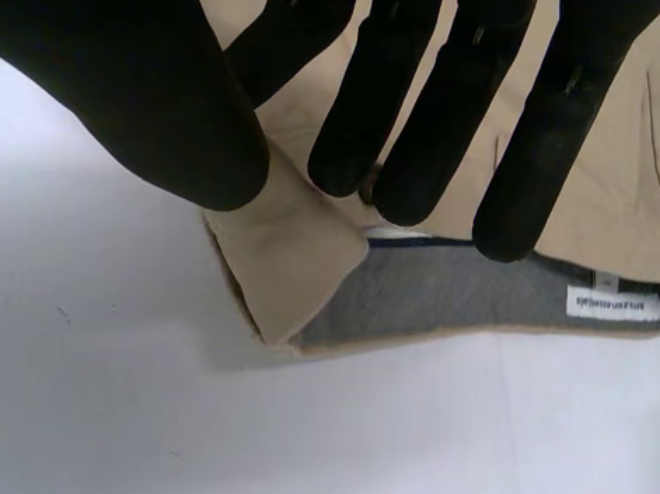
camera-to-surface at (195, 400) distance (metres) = 0.201
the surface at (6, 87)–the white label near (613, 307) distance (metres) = 0.311
